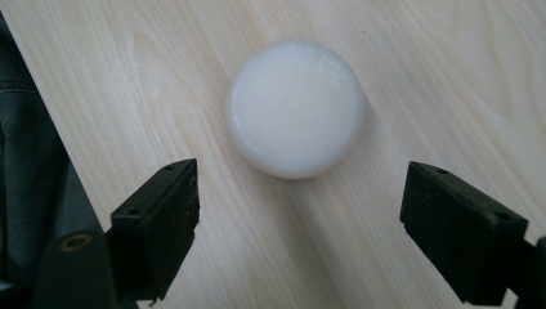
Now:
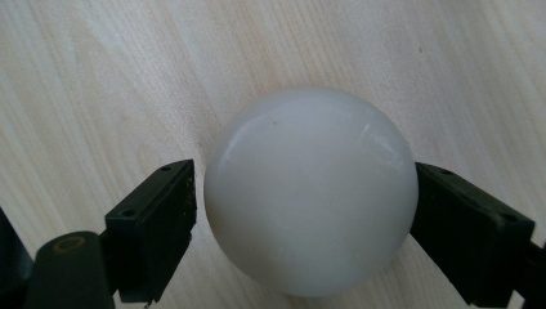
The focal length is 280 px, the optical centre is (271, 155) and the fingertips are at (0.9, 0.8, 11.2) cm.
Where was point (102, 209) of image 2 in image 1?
[151, 169]
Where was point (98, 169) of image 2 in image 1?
[145, 127]
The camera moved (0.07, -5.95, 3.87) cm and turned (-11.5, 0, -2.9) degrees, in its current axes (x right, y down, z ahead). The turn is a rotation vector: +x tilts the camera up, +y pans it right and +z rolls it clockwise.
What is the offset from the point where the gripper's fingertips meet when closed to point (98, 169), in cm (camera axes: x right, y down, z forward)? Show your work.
Same point in image 1: (145, 127)
Lens distortion: small
Without the rotation = (145, 127) rotated by (11.5, 0, 2.9) degrees = (143, 62)
Parallax in y = 62 − 169 = -107 px
Pixels from centre = 62 − 155 = -93 px
Depth = (focal length × move down − pixels from centre × move ahead) / parallax = (280 × (-5.95) − (-93) × 3.87) / (-107) = (-1666 − (-359.91)) / (-107) = -1306.09 / (-107) = 12.2 cm
Right of the camera = (x − centre x) × depth / focal length = (98 − 271) × 12.2 / 280 = -7.5 cm
Down from the camera = (y − centre y) × depth / focal length = (169 − 155) × 12.2 / 280 = 0.6 cm
Offset = (right, down, depth) − fingertips = (-7.5, 0.6, 12.2) − (0.9, 0.8, 11.2) = (-8.4, -0.2, 1.0) cm
Between the fingers? no
